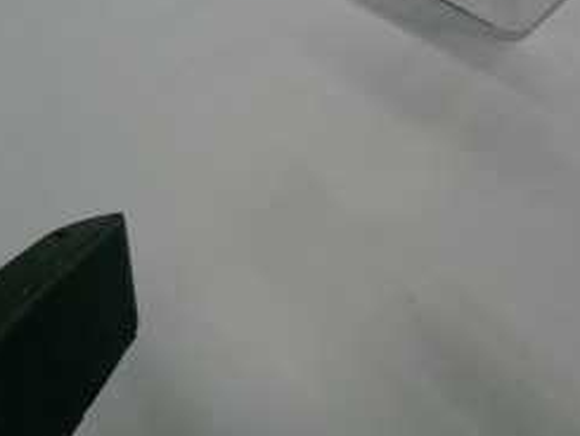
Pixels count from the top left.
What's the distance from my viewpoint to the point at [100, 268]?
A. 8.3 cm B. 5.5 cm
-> A
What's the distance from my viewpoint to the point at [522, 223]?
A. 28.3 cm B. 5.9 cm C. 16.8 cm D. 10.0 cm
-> C
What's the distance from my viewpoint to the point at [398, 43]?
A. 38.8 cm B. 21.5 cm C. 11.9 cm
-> B
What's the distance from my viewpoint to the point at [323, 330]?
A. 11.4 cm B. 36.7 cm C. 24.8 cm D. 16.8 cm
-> D
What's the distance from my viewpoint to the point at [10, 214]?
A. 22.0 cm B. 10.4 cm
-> A
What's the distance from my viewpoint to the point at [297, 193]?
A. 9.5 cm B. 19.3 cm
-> B
